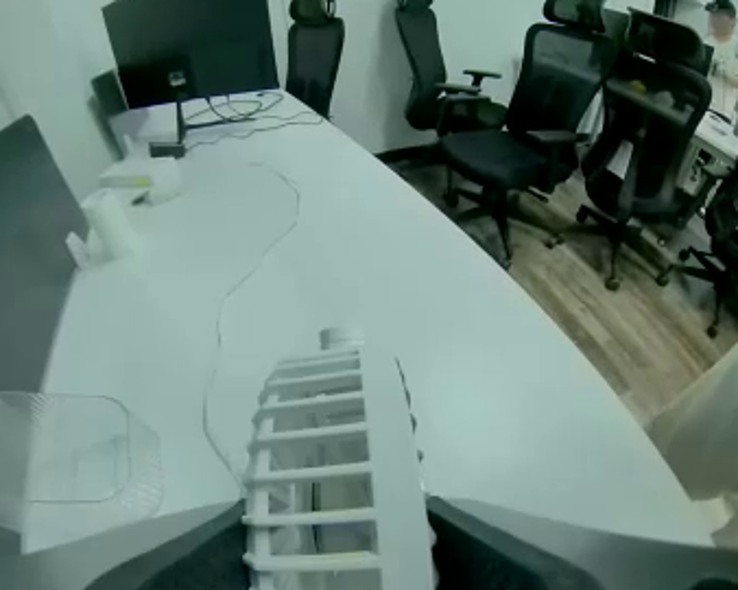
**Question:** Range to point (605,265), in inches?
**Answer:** 63 inches

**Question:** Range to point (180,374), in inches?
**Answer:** 12 inches

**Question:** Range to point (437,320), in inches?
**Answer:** 14 inches

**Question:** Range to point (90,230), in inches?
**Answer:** 20 inches

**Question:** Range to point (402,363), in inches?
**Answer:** 12 inches

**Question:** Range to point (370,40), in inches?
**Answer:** 71 inches

